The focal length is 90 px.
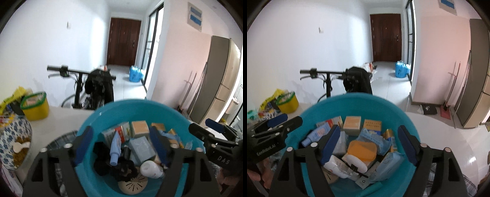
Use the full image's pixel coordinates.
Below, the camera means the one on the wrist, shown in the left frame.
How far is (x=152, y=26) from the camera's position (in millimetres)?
1754

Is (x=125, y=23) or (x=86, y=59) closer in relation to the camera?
(x=86, y=59)

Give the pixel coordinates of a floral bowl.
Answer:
(12, 144)

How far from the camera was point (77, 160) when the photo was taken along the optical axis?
63mm

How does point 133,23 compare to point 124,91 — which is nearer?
point 124,91

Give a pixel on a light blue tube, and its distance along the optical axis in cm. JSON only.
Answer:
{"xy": [115, 149], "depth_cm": 17.9}

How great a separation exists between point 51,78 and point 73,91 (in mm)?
562

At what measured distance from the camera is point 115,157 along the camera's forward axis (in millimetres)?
163

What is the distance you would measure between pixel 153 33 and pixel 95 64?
170.4cm

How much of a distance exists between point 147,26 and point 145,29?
200 mm

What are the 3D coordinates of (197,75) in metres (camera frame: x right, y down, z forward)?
(1.351, -0.474, 1.199)

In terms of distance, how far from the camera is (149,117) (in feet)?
1.025

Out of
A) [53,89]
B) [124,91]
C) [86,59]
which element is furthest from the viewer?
[124,91]

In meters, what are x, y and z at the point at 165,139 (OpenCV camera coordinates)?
(0.044, 0.038, 0.083)

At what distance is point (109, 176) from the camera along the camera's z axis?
0.547 feet

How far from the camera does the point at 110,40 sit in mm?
3148

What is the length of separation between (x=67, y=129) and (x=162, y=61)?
4.493 feet

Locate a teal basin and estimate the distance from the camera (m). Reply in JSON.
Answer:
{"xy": [121, 106], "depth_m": 0.287}

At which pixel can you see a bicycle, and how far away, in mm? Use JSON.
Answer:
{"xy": [82, 84], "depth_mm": 579}

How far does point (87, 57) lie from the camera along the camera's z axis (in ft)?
5.325

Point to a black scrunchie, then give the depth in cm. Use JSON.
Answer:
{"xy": [121, 168], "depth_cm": 16.0}

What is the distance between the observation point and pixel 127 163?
0.539 ft
